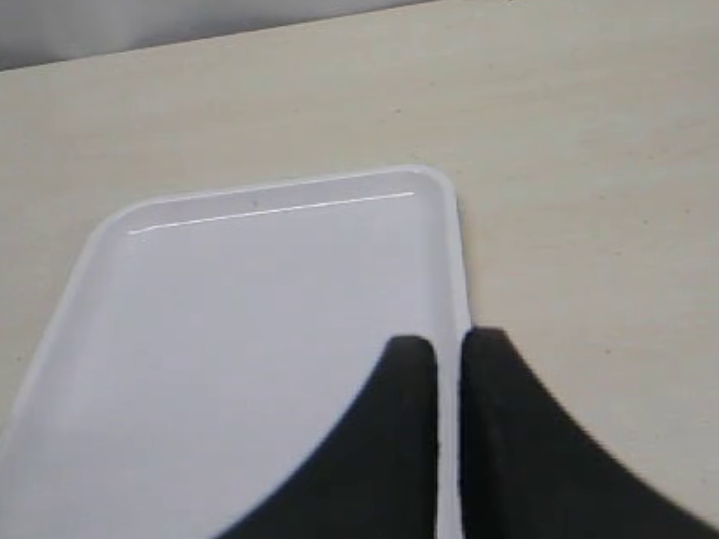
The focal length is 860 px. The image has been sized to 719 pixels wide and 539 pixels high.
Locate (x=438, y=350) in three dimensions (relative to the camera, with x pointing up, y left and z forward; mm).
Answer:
(-34, -33, 364)

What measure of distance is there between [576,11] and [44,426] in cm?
43.1

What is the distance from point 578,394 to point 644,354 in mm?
33

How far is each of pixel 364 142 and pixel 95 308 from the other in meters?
0.176

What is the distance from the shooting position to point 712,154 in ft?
1.412

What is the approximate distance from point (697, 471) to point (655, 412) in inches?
1.08

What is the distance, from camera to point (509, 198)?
1.417ft

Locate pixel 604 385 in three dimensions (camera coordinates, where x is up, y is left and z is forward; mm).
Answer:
(-45, -94, 331)

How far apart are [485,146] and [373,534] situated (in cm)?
42.2

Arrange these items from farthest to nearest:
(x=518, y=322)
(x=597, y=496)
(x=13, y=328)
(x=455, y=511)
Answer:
(x=13, y=328)
(x=518, y=322)
(x=455, y=511)
(x=597, y=496)

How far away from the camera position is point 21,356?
0.416 metres

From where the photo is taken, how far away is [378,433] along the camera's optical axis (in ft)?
0.290

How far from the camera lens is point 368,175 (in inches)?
18.12

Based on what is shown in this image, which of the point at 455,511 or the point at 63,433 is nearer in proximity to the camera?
the point at 455,511

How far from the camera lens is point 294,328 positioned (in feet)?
1.296

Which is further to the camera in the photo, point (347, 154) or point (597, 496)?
point (347, 154)

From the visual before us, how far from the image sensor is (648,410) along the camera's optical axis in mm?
319

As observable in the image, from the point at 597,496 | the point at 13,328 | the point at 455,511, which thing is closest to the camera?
the point at 597,496

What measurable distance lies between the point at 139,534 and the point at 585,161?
0.904 feet

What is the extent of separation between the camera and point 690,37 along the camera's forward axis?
530mm

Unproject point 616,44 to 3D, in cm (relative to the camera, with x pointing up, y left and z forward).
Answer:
(14.5, -16.6, 54.1)

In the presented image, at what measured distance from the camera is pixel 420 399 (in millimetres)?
95

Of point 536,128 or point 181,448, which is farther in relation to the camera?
point 536,128
